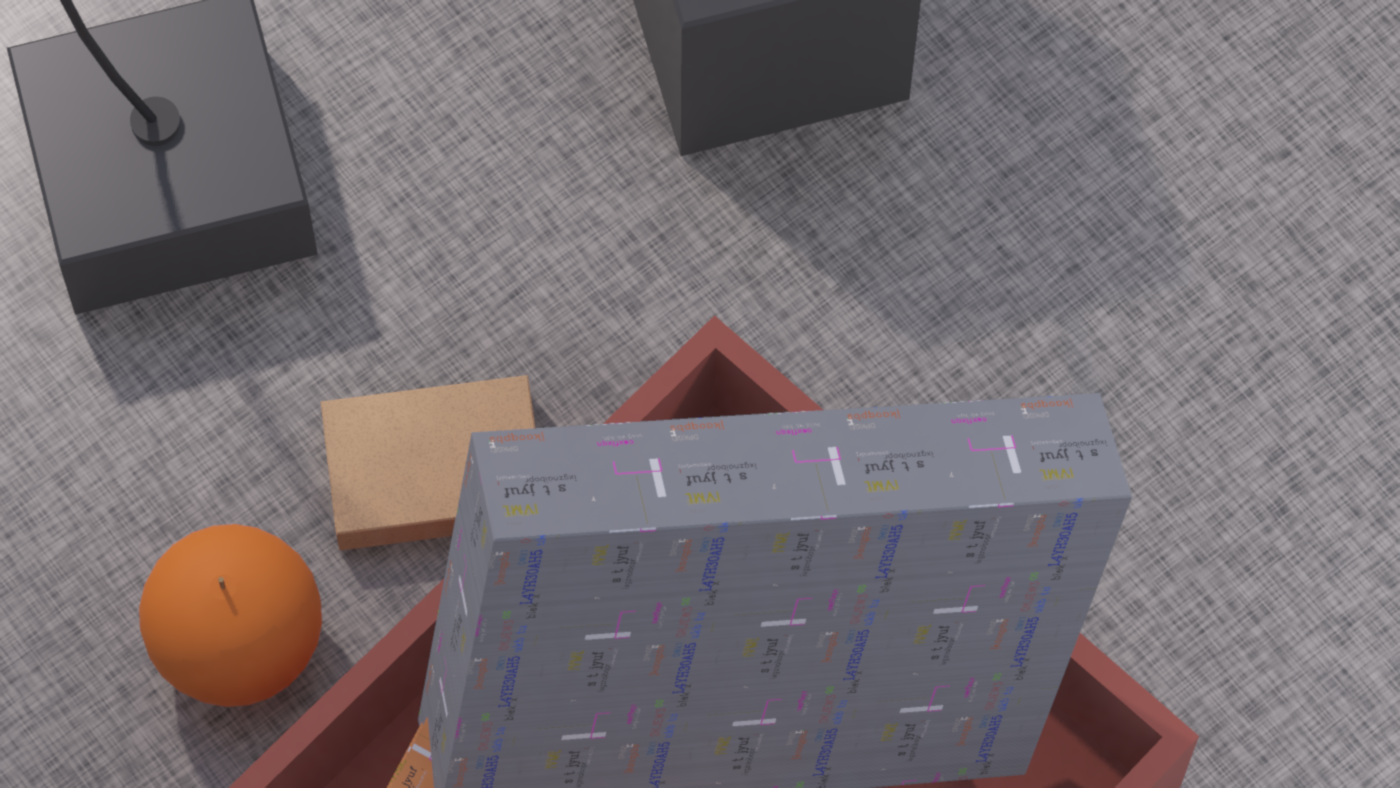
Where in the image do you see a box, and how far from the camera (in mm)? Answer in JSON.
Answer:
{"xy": [411, 456], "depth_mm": 2083}

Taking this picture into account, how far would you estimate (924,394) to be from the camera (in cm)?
212.2

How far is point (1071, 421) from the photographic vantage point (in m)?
1.847

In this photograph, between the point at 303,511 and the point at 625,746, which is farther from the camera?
the point at 303,511

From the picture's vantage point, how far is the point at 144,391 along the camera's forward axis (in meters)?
2.120

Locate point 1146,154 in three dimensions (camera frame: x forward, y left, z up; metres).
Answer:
(2.171, -0.221, 0.118)

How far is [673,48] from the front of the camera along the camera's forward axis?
208.7 cm

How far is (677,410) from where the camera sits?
6.796ft

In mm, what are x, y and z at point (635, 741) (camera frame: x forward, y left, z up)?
(1905, 28, -151)

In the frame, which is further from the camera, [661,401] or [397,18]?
[397,18]

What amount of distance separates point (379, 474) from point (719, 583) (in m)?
0.308

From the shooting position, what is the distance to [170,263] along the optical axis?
210.9cm

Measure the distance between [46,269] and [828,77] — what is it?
15.46 inches

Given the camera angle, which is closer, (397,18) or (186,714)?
(186,714)

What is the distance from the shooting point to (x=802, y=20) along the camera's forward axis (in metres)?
2.066

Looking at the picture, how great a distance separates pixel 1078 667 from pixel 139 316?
493 mm

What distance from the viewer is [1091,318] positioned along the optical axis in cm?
213.8

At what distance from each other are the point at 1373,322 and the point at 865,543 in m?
0.424
